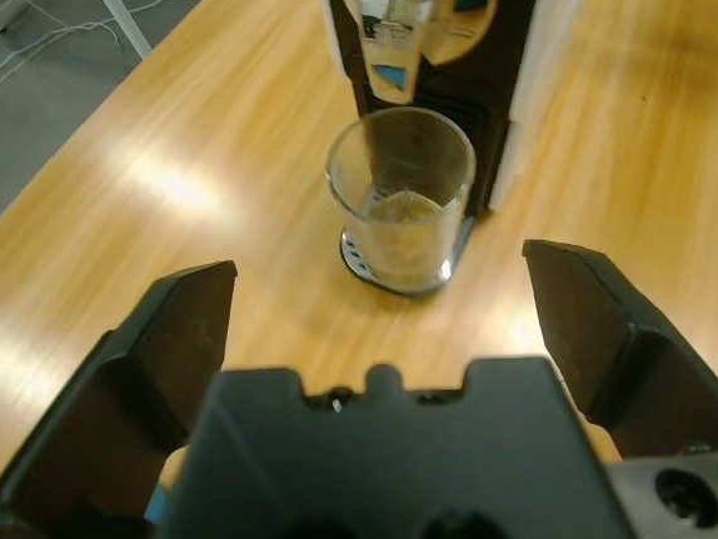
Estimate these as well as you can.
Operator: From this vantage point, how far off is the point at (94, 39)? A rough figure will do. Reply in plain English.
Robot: The point at (94, 39) sits 1.9 metres from the camera.
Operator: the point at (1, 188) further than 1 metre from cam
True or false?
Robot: True
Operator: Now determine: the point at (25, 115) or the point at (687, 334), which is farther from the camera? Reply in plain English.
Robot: Comparing how far the point at (25, 115) and the point at (687, 334) are from the camera, the farther is the point at (25, 115).
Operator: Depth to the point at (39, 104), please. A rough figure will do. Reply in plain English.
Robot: From the lens, the point at (39, 104) is about 1.7 metres away.
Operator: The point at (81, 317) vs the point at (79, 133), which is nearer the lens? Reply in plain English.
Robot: Looking at the point at (81, 317) and the point at (79, 133), the camera sits closer to the point at (81, 317).
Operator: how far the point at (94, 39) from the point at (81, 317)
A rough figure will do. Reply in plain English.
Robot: The straight-line distance between the point at (94, 39) and the point at (81, 317) is 2.2 metres.
